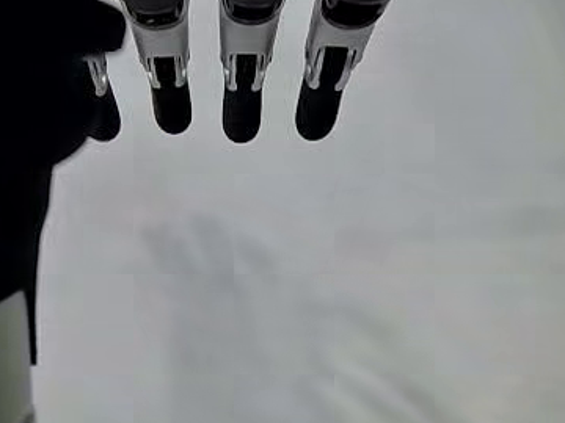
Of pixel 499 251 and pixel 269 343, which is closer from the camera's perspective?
pixel 269 343

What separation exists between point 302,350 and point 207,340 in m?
0.066

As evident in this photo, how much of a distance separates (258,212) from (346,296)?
85 mm

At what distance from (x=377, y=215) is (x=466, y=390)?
0.158m

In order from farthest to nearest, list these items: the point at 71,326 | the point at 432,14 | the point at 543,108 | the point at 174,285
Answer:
1. the point at 543,108
2. the point at 432,14
3. the point at 174,285
4. the point at 71,326

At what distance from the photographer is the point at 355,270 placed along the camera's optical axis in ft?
1.088

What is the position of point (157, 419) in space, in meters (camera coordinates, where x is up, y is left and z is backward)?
(-0.099, 0.059, -0.221)

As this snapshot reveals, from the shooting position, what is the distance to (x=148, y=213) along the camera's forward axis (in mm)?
240

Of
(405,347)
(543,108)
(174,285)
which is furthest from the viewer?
(543,108)

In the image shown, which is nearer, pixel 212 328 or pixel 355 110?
pixel 212 328

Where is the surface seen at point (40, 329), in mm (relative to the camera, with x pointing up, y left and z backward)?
(-50, 103, -194)

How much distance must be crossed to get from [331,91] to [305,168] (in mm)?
137

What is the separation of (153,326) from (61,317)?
4.4cm

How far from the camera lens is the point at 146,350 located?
0.737ft

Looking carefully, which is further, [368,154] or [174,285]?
[368,154]

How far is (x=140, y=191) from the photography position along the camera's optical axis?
0.239m

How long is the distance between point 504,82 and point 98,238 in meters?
0.420

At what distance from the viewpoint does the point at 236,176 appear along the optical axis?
0.922 ft

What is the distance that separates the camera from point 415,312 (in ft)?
1.194

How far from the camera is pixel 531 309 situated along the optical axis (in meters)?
0.472

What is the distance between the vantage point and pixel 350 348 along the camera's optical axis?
0.315m

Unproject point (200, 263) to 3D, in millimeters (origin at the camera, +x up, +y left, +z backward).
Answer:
(-27, 43, -254)

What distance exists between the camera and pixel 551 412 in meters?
0.467
